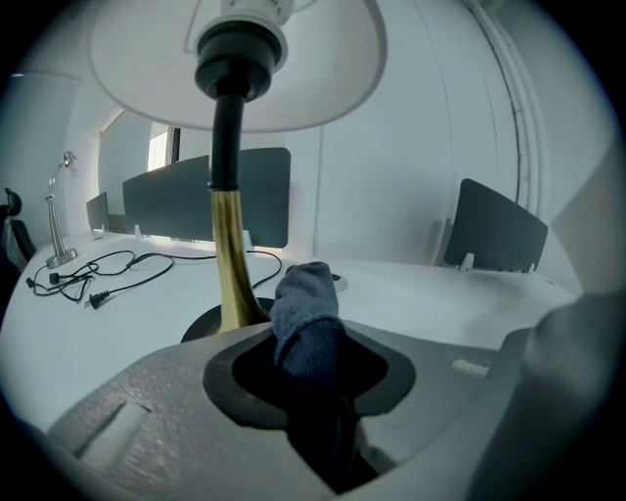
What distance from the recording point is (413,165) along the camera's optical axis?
1.204 feet

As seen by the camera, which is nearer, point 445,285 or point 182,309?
point 182,309

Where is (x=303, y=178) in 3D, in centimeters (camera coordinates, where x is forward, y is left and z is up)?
(37.9, 2.3, 19.2)

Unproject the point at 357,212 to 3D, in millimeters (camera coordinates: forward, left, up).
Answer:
(426, -136, 109)

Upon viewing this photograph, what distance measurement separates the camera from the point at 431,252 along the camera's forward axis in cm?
44.9

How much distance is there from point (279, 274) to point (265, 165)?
245mm

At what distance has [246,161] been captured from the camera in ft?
0.987

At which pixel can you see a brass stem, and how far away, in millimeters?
[227,264], 82 millimeters

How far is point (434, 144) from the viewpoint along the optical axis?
335 millimetres

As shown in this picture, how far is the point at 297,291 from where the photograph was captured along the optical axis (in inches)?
3.90

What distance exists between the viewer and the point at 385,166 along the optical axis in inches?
14.81

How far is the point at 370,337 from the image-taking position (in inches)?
2.88

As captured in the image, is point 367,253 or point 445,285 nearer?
point 445,285

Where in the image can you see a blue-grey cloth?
[306, 317]

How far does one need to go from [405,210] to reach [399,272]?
21.3cm

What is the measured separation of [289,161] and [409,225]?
15.96 inches

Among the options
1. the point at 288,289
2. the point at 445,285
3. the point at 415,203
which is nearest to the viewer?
the point at 288,289

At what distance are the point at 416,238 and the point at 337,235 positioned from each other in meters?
0.271

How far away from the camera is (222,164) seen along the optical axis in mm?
70
